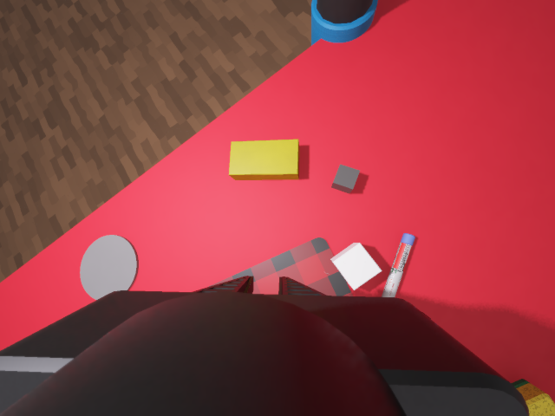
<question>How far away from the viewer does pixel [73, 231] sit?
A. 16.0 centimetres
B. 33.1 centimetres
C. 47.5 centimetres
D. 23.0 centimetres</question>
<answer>B</answer>
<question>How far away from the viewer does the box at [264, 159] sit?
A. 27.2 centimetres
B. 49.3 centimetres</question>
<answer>A</answer>
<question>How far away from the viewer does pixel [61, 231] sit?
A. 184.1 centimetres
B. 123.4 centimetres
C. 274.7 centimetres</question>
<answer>B</answer>
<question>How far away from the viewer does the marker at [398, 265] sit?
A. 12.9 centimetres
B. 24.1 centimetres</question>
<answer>B</answer>
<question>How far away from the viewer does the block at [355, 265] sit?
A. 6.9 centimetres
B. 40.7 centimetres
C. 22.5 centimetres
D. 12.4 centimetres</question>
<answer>C</answer>
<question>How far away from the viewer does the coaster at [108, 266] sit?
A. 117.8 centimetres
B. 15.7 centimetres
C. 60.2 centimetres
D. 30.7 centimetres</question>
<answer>D</answer>
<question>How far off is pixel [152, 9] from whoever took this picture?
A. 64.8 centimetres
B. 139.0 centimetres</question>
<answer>B</answer>
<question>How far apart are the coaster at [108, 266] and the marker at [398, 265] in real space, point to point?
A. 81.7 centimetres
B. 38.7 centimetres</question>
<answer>B</answer>
